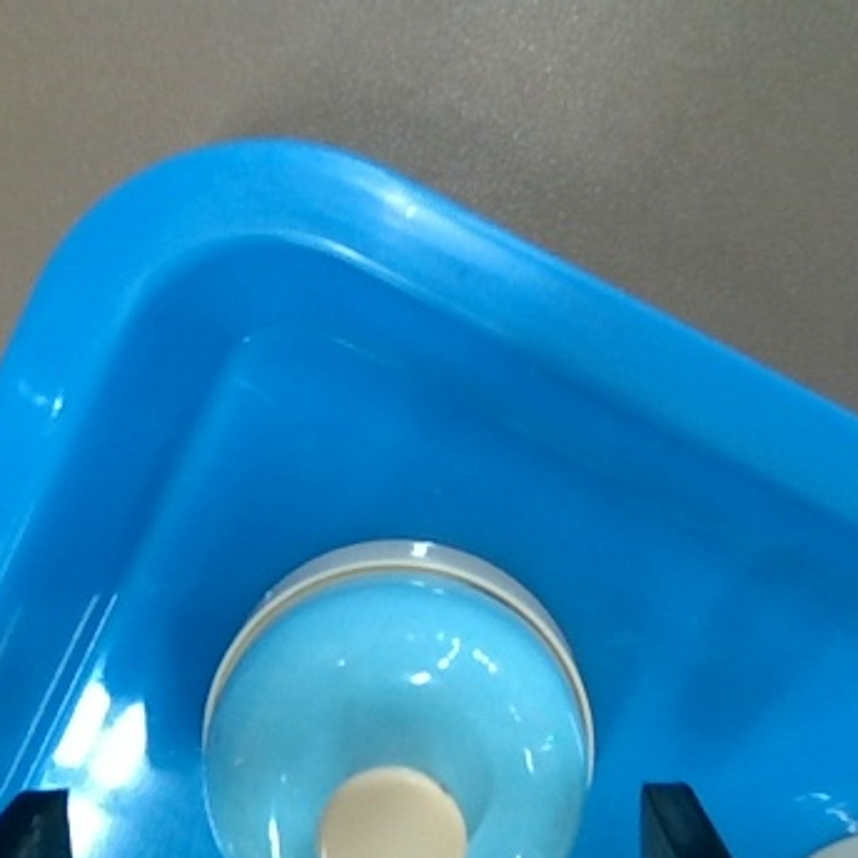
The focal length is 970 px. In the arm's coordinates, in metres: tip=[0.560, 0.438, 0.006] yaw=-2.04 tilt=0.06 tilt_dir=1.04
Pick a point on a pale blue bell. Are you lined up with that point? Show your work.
Pale blue bell: pixel (397, 751)
Spot straight below the gripper: (356, 804)
Offset right in the picture ≈ 0.009 m
Offset up in the picture ≈ 0.020 m
Picture right, in the arm's axes = (cos(yaw), sin(yaw)) = (cos(-2.04), sin(-2.04)) = (-0.452, -0.892)
Picture up, in the arm's axes = (-sin(yaw), cos(yaw)) = (0.892, -0.452)
Move = offset right × picture right + offset up × picture up = 0.009 × (-0.452, -0.892) + 0.020 × (0.892, -0.452) = (0.014, -0.017) m
New position = tip + move = (0.560, 0.438) + (0.014, -0.017) = (0.574, 0.421) m
Distance to move = √(0.014² + (-0.017)²) = 0.022 m
Lined up (within 0.02 m)? 0.022 ≥ 0.02, so no
